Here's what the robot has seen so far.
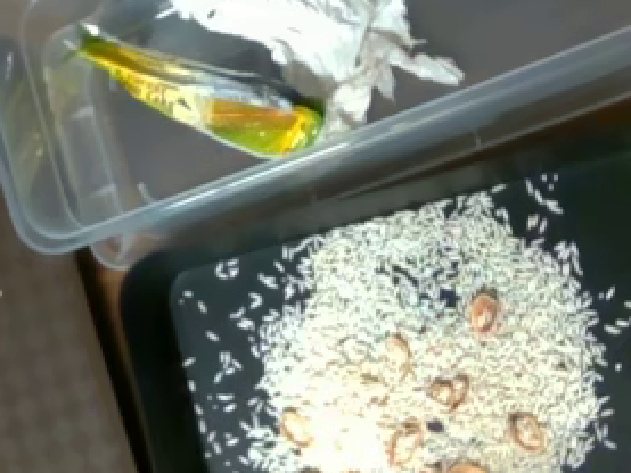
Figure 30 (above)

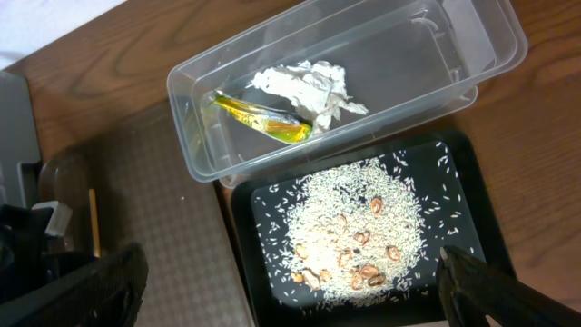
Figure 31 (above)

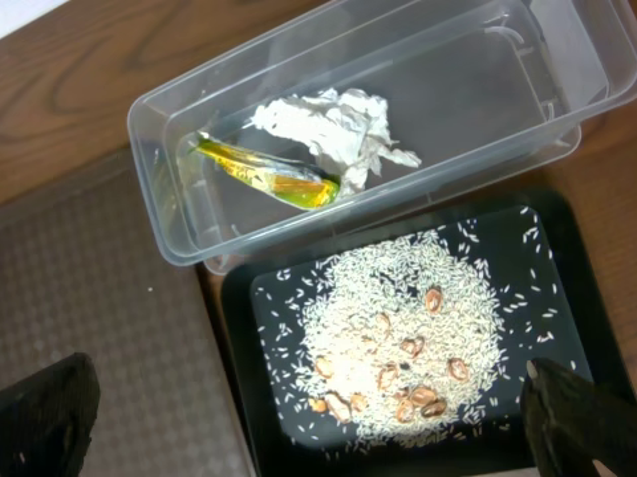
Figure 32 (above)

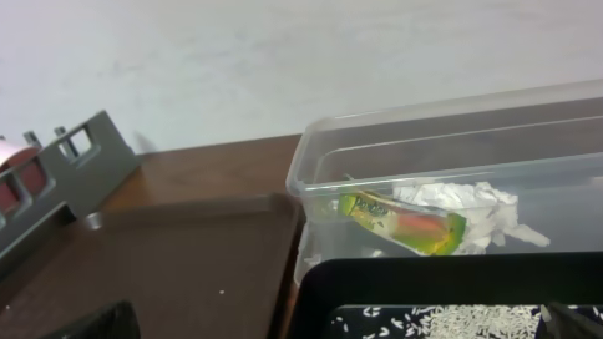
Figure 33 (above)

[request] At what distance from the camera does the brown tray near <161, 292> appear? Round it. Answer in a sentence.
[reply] That's 0.37 metres.
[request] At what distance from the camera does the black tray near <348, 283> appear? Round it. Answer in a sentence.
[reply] The black tray near <348, 283> sits about 0.30 metres away.
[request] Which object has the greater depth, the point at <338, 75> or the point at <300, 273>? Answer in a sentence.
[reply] The point at <338, 75> is the more distant one.
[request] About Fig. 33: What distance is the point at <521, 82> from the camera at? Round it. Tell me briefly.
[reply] Around 0.55 metres.
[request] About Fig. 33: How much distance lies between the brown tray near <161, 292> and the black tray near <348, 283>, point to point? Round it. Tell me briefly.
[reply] Straight line: 0.18 metres.
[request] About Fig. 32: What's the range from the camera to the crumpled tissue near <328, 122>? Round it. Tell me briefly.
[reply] Approximately 0.35 metres.
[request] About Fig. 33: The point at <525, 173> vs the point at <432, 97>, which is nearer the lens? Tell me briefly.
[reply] The point at <525, 173>, it seems.
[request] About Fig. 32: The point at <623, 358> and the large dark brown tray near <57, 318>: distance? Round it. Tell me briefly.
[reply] Roughly 0.50 metres in a straight line.
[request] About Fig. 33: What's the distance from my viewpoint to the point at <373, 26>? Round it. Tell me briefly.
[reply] Depth: 0.55 metres.
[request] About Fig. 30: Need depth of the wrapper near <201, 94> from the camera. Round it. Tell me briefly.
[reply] 0.36 metres or so.
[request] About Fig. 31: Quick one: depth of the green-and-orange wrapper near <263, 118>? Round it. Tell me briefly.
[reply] About 0.37 metres from the camera.
